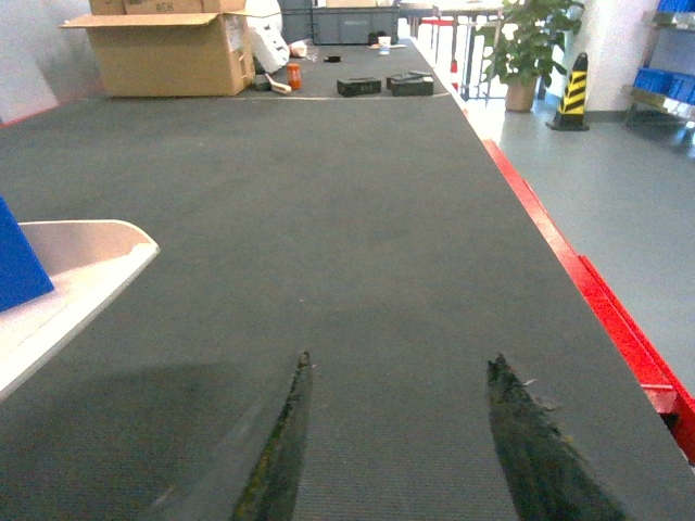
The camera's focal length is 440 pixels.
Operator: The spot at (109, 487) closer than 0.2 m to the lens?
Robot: nope
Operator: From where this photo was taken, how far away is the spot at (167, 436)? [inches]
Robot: 13.5 in
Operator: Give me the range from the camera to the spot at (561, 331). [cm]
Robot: 43.9 cm
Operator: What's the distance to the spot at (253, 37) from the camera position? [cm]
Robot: 175.9 cm
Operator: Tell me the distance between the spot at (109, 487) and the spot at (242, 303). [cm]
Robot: 22.1 cm
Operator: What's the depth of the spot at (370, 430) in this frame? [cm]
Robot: 34.3 cm
